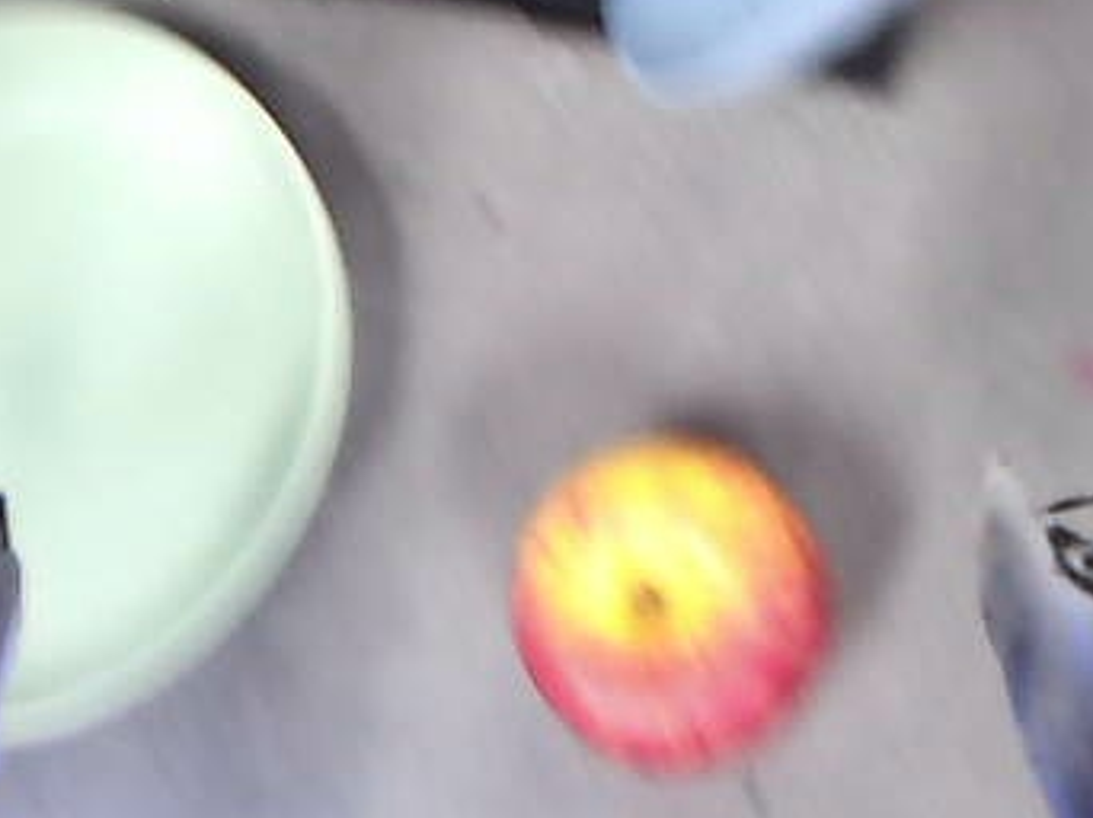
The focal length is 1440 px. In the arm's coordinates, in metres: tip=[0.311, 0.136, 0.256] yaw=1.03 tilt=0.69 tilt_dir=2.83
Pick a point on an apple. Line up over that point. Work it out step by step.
Apple: at (672, 583)
Going straight down, the gripper lands at: (659, 624)
Error right in the image ≈ 0.003 m
Error up in the image ≈ 0.009 m
Image right, in the arm's axes = (cos(yaw), sin(yaw)) = (cos(1.03), sin(1.03)) = (0.515, 0.857)
Image up, in the arm's axes = (-sin(yaw), cos(yaw)) = (-0.857, 0.515)
Move = error right * image right + error up * image up = 0.003 * (0.515, 0.857) + 0.009 * (-0.857, 0.515) = (-0.006, 0.007) m
Target = tip + move = (0.311, 0.136) + (-0.006, 0.007) = (0.305, 0.143) m
Distance to move = sqrt((-0.006)^2 + 0.007^2) = 0.009 m
Already lined up (within 0.02 m)? 0.009 < 0.02, so yes
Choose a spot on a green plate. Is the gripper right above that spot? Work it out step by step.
Green plate: at (20, 260)
Going straight down, the gripper lands at: (659, 624)
Error right in the image ≈ -0.187 m
Error up in the image ≈ 0.105 m
Image right, in the arm's axes = (cos(yaw), sin(yaw)) = (cos(1.03), sin(1.03)) = (0.515, 0.857)
Image up, in the arm's axes = (-sin(yaw), cos(yaw)) = (-0.857, 0.515)
Move = error right * image right + error up * image up = -0.187 * (0.515, 0.857) + 0.105 * (-0.857, 0.515) = (-0.186, -0.106) m
Target = tip + move = (0.311, 0.136) + (-0.186, -0.106) = (0.125, 0.030) m
Distance to move = sqrt((-0.186)^2 + (-0.106)^2) = 0.214 m
Lined up (within 0.02 m)? 0.214 >= 0.02, so no
